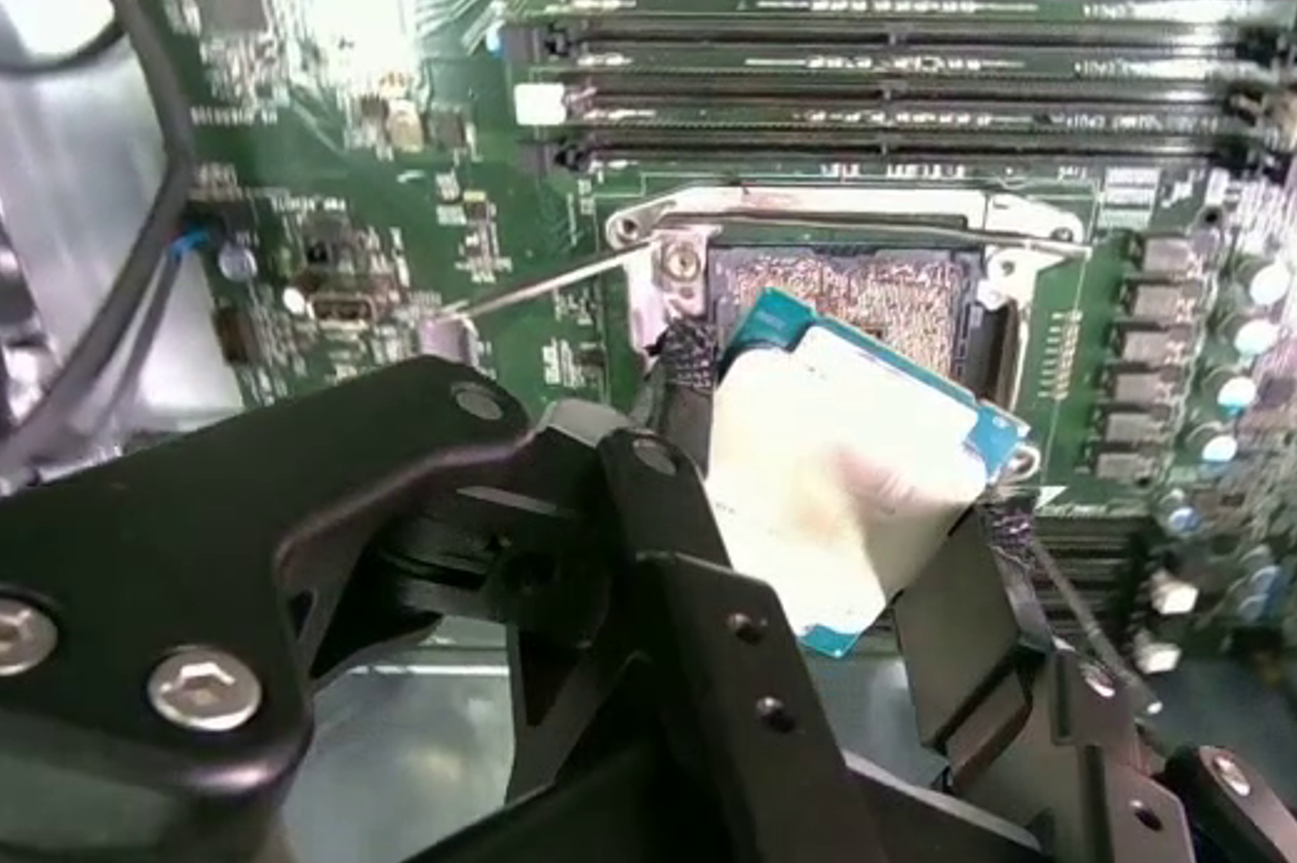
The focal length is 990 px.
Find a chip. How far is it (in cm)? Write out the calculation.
Pixel: (233, 3)
Edge pixels: (198, 2), (265, 2)
Size in the image = 265 − 198 = 67 px
Physical size ≈ 1.3 cm
Depth = focal length × physical size ÷ size in the image = 990 × 1.3 ÷ 67 = 19.2 cm
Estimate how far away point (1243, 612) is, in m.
0.261
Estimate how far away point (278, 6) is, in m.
0.191
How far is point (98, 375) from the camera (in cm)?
18.3
